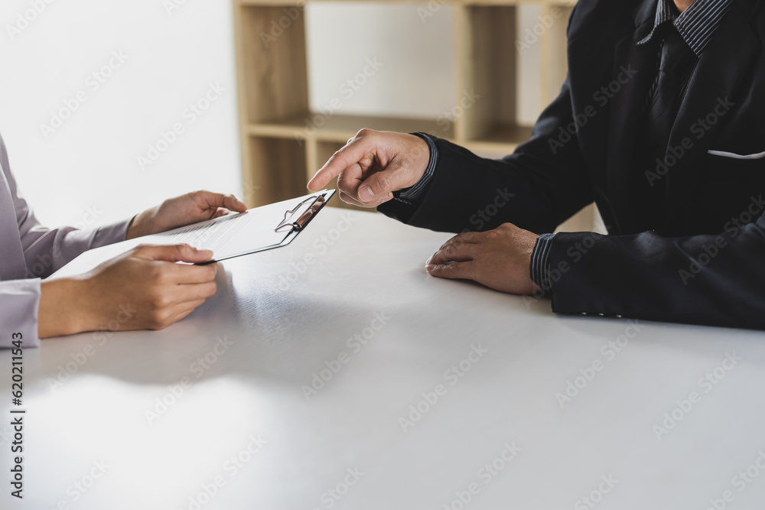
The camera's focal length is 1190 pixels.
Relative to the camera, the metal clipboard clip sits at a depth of 1.16 meters.
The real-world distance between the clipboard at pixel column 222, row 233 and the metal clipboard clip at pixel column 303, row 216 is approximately 0.11 meters.
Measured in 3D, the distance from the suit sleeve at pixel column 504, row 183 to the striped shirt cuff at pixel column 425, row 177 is 0.12 meters.
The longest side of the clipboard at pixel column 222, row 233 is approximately 0.30 meters.
